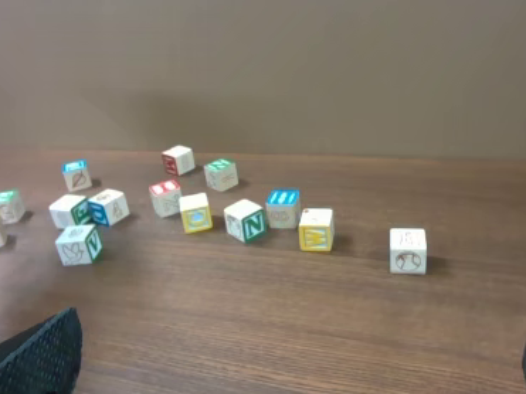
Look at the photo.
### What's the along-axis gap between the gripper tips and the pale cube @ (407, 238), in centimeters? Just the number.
27

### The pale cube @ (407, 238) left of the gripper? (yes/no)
no

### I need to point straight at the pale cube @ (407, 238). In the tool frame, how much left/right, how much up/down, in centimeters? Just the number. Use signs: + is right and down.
(9, 15)

